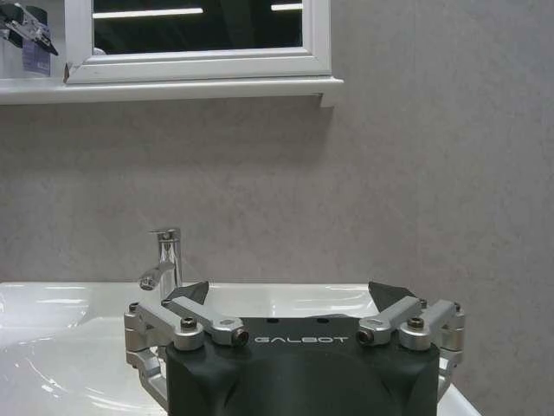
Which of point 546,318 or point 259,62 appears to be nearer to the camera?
point 259,62

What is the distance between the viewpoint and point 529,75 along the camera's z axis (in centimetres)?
66.4

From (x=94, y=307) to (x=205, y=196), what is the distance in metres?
0.320

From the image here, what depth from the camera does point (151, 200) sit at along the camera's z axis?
712 millimetres

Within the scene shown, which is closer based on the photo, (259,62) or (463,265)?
(259,62)

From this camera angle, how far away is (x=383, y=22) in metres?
0.680

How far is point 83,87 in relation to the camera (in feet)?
1.981

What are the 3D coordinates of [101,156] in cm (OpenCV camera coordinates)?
(-36.5, -11.5, 71.8)

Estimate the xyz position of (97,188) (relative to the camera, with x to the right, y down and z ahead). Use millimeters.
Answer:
(-375, -47, 719)

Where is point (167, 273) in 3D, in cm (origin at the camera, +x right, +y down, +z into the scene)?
(-19.5, 11.7, 62.6)

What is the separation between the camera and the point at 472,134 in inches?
26.48

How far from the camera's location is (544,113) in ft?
2.176

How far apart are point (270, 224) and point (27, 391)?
19.48 inches

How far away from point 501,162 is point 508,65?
193 millimetres

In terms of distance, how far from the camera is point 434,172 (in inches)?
26.70

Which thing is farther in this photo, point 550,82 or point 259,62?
point 550,82

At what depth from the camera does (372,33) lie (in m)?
0.682

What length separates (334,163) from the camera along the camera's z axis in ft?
2.263

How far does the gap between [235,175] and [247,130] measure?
0.096 m

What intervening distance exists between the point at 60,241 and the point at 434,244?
78.8cm

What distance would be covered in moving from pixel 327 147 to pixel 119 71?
1.358 ft
